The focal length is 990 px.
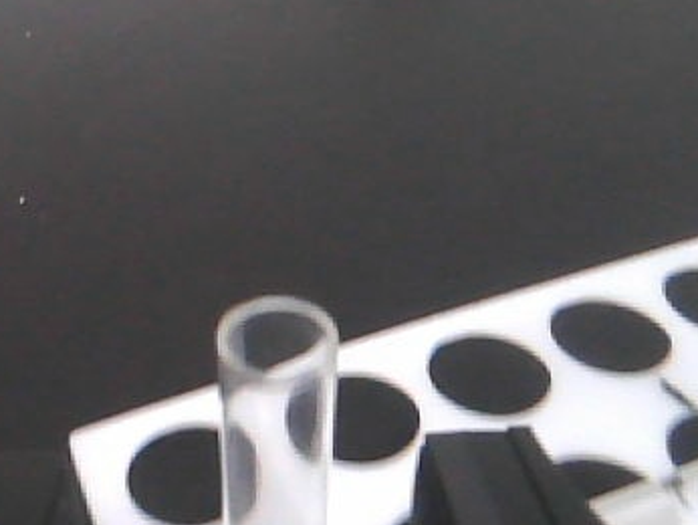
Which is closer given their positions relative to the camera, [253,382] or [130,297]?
[253,382]

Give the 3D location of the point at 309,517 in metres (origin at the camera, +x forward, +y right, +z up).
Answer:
(0.138, -0.005, -0.036)

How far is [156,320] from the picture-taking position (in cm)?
34.9

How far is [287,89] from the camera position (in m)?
0.48

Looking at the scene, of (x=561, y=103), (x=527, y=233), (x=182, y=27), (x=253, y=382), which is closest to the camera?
(x=253, y=382)

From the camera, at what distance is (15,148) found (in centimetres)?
43.4

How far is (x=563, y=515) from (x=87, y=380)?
0.25m

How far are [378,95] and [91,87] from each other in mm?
141

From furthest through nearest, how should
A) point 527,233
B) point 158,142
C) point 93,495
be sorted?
point 158,142, point 527,233, point 93,495

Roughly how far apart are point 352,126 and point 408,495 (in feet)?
0.99

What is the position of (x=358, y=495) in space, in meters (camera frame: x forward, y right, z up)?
(0.173, 0.002, -0.040)

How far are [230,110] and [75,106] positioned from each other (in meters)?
0.07

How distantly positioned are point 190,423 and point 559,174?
28.3 cm

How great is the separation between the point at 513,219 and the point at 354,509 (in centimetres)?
25.1

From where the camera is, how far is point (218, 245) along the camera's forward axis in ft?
1.26

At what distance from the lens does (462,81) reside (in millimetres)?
495

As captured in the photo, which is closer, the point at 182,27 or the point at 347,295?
the point at 347,295

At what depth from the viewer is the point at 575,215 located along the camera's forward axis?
40.9 centimetres

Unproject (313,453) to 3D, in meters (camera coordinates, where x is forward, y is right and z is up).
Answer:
(0.129, -0.005, -0.025)

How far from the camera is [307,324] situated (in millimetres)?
128

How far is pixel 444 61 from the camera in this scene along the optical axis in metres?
0.51

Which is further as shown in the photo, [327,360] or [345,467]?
[345,467]

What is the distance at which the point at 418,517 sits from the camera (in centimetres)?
11.5
